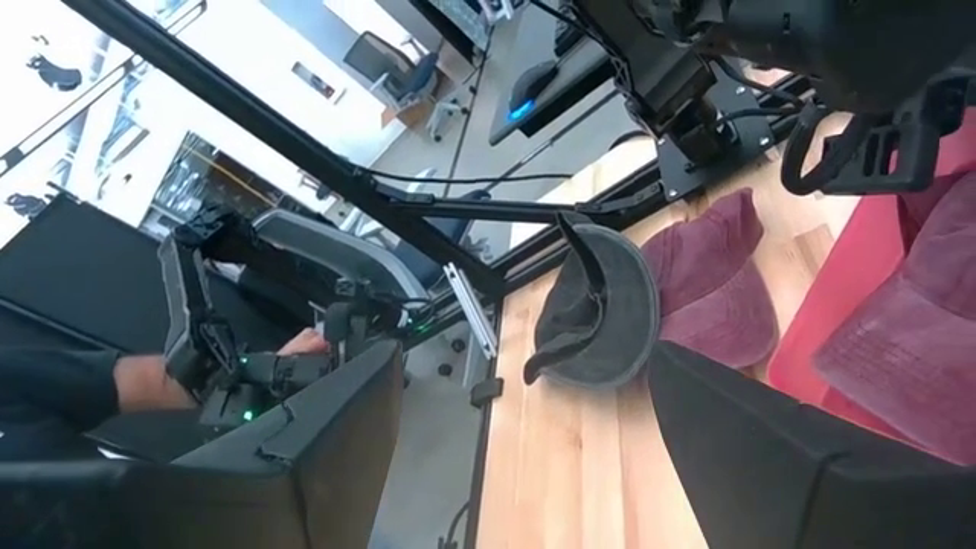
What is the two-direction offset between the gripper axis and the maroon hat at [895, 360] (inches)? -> 9 to the right, then 4 down
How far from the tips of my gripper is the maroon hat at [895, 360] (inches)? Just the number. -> 12
